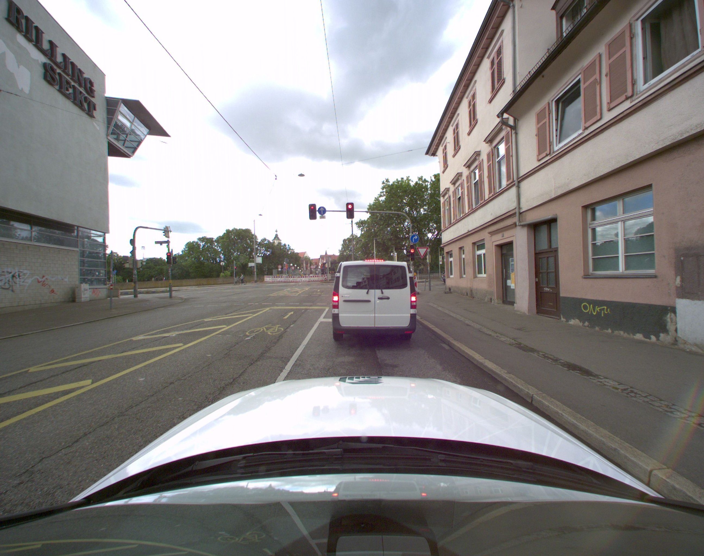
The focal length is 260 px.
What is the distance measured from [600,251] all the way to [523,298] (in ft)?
9.91

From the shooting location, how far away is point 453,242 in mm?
16949

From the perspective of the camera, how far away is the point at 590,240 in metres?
6.76

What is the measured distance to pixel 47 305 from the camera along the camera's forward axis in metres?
14.7

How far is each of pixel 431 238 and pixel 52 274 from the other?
4661 cm

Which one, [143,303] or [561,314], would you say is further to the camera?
[143,303]

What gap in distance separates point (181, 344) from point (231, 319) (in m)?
3.21

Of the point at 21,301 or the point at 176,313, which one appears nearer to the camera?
the point at 176,313

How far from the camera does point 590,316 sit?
6.70m

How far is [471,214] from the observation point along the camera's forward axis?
13.9m

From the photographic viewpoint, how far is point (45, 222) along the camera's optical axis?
48.7 ft

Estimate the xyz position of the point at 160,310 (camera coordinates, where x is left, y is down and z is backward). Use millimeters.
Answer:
(9568, 1635, -12807)

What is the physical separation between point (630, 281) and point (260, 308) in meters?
11.9

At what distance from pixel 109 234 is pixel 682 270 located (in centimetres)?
2694

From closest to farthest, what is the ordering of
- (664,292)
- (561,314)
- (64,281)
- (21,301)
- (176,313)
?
1. (664,292)
2. (561,314)
3. (176,313)
4. (21,301)
5. (64,281)

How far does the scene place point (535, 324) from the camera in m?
7.31

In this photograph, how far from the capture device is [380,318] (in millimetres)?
5519

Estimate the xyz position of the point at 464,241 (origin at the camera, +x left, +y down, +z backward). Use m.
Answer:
(-6.12, -1.96, -14.97)

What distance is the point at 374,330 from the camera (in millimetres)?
5480

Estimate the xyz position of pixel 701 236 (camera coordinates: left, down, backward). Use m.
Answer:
(-5.86, -0.67, -4.48)

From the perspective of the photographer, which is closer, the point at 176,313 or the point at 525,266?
the point at 525,266

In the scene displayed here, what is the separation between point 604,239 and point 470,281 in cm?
807

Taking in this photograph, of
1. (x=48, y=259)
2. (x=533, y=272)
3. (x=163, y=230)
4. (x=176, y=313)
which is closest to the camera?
(x=533, y=272)
